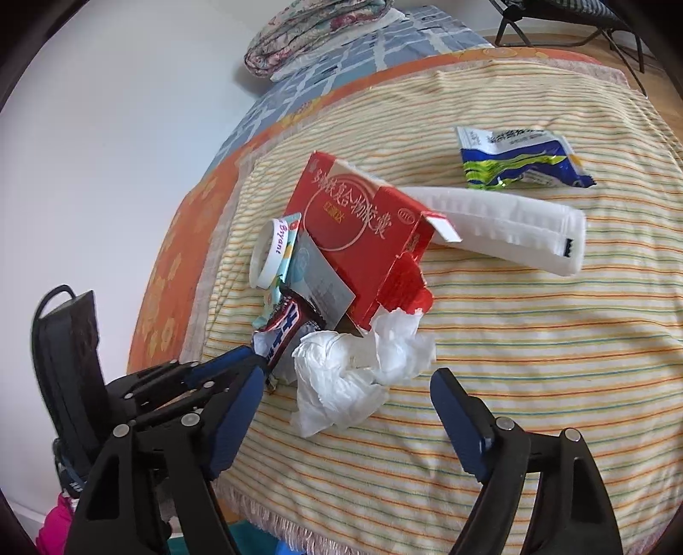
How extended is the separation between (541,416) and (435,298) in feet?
0.305

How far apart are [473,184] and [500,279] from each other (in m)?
0.061

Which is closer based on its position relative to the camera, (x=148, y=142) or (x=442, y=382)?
(x=442, y=382)

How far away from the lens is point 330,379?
0.433 feet

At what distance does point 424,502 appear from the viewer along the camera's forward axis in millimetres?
109

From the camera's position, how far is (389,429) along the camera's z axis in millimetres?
136

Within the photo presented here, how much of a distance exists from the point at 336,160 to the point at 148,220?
0.811 meters

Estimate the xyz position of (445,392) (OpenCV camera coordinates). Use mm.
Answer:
(40, 38, 94)

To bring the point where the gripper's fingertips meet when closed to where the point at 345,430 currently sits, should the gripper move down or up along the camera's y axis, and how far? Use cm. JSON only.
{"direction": "down", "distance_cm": 4.7}

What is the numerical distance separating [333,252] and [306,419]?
105 millimetres

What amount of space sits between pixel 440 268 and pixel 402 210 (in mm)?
49

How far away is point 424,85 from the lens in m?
0.232

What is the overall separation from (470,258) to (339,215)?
8.8 cm

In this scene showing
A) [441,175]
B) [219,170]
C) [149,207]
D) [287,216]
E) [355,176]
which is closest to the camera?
[355,176]

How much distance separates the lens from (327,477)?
0.470ft

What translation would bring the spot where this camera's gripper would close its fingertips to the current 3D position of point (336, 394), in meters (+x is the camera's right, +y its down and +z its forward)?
(-0.005, 0.014, 0.002)

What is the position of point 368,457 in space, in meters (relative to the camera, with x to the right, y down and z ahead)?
(0.015, 0.096, 0.137)

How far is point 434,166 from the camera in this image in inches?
7.25

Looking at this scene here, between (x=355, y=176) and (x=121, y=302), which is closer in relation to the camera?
(x=355, y=176)

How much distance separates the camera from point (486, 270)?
5.45 inches

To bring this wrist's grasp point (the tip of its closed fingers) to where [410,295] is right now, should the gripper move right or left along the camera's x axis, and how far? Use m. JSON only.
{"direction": "right", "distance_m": 0.032}

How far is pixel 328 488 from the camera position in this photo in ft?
0.458

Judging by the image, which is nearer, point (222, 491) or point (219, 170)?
point (222, 491)

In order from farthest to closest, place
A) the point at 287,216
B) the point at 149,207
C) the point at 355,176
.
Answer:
the point at 149,207
the point at 287,216
the point at 355,176

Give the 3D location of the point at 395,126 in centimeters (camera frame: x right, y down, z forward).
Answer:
(5.3, -17.9, 22.9)

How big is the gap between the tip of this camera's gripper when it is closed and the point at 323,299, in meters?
0.055

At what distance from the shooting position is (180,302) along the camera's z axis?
1.283 feet
